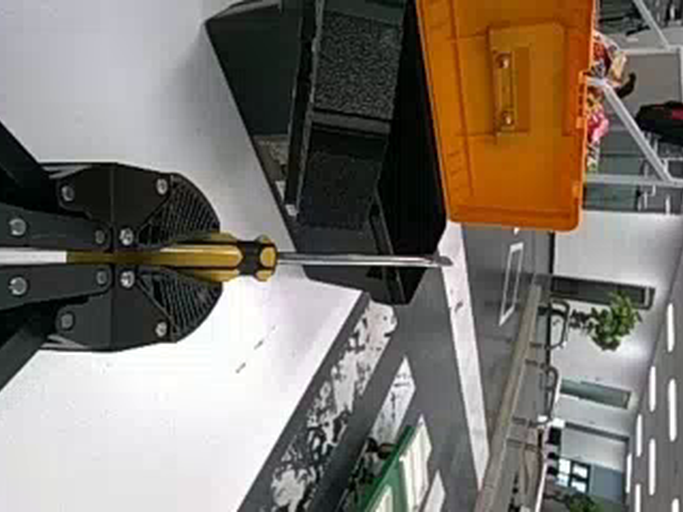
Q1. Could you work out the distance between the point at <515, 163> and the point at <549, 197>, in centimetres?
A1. Looks like 7 centimetres.

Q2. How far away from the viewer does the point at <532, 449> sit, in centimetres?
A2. Around 714 centimetres.

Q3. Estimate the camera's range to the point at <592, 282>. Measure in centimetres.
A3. That's 1031 centimetres.

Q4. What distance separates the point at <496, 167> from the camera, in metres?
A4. Close to 0.63 metres.

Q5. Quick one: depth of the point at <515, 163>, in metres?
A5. About 0.61 metres.

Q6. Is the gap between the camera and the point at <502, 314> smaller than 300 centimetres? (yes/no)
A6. No

